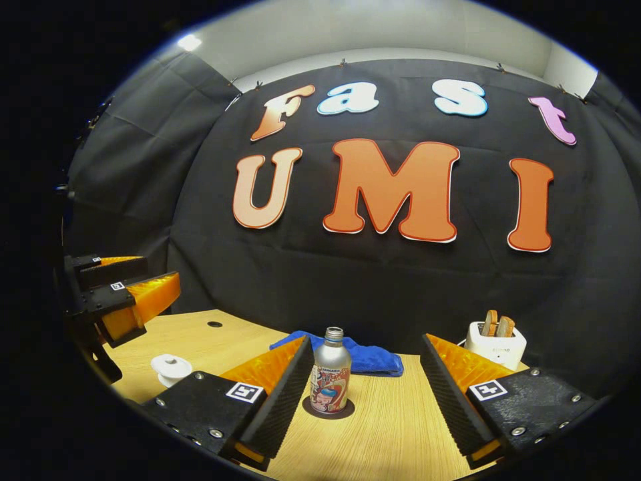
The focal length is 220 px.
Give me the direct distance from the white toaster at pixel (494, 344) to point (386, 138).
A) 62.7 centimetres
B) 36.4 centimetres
A
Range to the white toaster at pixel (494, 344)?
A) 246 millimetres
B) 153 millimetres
A
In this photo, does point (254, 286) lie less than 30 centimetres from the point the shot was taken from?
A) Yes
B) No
B
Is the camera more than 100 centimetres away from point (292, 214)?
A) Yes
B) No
B
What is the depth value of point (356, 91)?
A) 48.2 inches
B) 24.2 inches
B
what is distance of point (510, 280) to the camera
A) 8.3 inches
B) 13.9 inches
B
